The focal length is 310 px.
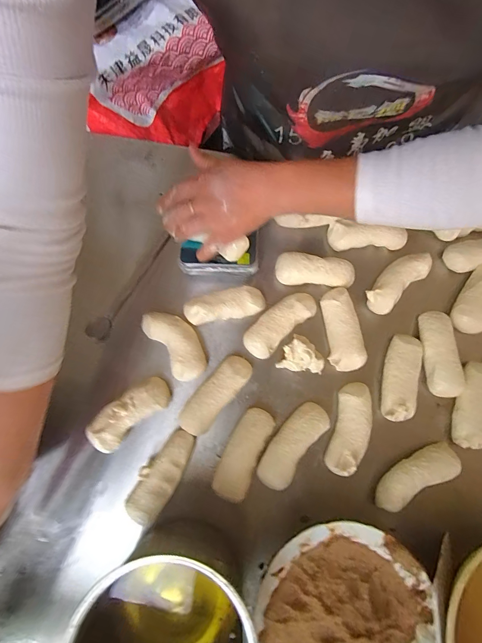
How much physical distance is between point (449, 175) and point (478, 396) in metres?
0.29

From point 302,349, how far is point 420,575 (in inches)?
10.40

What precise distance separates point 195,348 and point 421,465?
12.21 inches

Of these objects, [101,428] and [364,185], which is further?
[101,428]

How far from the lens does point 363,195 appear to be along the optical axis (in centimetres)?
28.9

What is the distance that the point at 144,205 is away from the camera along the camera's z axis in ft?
1.89

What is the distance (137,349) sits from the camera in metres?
0.59

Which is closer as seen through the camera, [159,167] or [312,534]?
[312,534]

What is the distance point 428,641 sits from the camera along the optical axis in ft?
1.04

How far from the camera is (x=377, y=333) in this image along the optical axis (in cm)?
45.8

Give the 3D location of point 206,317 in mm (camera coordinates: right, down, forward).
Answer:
(-44, -5, 402)

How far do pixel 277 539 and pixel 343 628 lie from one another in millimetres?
108

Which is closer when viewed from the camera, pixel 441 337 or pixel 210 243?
pixel 210 243

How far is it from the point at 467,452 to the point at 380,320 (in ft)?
0.73

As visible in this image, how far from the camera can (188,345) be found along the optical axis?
0.40 meters

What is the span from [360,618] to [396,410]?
0.22 m

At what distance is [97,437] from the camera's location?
0.36 metres

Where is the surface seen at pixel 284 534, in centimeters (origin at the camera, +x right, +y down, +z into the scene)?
(5.6, 27.5, 40.1)

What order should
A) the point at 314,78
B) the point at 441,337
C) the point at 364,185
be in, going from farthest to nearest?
the point at 441,337 > the point at 364,185 > the point at 314,78

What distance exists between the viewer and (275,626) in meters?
0.32

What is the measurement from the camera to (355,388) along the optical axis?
39.8cm

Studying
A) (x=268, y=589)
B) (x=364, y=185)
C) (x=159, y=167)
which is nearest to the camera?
(x=364, y=185)

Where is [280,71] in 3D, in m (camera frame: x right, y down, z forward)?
(0.027, -0.174, 0.216)
